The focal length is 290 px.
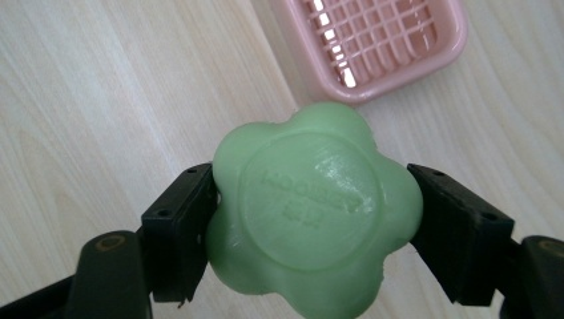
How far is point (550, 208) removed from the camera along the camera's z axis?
189mm

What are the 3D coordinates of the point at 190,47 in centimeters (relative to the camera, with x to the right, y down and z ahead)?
(-5.6, -7.0, 17.9)

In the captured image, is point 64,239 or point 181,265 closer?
point 181,265

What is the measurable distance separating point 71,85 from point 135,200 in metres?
0.081

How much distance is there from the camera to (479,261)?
6.3 cm

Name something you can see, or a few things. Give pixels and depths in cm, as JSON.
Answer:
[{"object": "green flower-shaped soap", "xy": [313, 210], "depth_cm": 6.3}, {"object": "pink grid-topped soap dish", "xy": [373, 41], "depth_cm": 16.5}]

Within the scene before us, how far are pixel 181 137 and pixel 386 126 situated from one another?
0.130m

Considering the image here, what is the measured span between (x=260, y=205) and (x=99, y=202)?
163mm

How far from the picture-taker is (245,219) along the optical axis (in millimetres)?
66

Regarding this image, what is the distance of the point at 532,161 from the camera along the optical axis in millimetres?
187

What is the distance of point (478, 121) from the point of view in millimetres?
185

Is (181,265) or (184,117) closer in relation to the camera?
(181,265)

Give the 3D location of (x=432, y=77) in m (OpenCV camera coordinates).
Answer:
(0.096, -0.052, 0.183)

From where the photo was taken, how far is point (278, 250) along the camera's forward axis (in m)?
0.064

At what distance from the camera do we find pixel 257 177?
0.068 m

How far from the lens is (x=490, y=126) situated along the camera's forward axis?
186 millimetres

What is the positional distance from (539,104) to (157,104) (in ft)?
0.801

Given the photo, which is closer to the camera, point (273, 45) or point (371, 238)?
point (371, 238)
